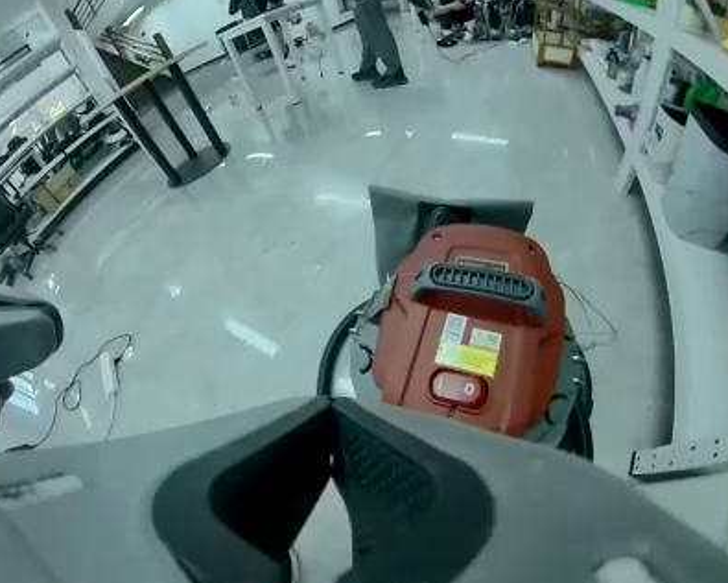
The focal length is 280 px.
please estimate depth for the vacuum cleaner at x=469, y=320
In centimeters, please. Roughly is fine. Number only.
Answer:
29
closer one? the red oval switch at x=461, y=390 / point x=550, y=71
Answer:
red oval switch at x=461, y=390
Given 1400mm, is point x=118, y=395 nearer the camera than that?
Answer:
Yes.
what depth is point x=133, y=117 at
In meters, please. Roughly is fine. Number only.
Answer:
1.18
